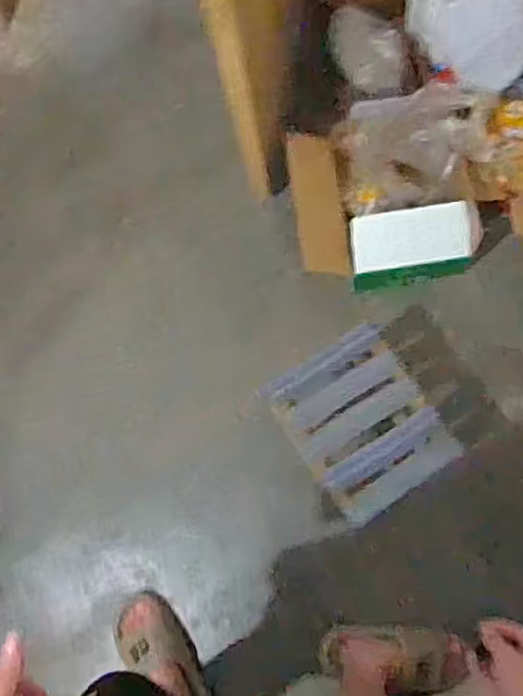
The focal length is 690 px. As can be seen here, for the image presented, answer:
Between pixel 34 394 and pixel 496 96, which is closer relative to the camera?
pixel 496 96

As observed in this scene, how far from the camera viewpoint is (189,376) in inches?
64.15

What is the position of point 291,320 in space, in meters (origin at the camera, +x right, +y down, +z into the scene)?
(0.072, -0.066, 1.606)

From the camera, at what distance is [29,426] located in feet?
5.300

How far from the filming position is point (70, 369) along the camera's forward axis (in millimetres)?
1658

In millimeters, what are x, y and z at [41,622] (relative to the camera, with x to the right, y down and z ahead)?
(-453, 569, 1494)

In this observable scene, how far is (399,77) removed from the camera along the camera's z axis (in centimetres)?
145.7

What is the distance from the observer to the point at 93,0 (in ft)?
5.766

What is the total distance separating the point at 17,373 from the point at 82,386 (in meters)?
0.151

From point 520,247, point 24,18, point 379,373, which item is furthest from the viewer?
point 24,18

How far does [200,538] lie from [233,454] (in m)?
0.193

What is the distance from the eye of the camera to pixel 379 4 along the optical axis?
143.4 centimetres

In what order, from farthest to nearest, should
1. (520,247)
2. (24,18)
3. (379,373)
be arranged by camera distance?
(24,18) → (520,247) → (379,373)

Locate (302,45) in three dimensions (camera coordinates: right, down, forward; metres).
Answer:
(0.093, -0.676, 1.501)

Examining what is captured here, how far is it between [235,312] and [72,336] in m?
0.393

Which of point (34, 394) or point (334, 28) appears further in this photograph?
point (34, 394)

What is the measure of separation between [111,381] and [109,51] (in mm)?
866

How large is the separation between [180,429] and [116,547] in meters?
0.283

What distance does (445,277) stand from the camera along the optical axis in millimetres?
1509

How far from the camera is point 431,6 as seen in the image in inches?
52.82

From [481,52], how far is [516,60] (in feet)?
0.281

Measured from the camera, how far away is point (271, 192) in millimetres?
1551

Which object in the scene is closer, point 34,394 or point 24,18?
point 34,394
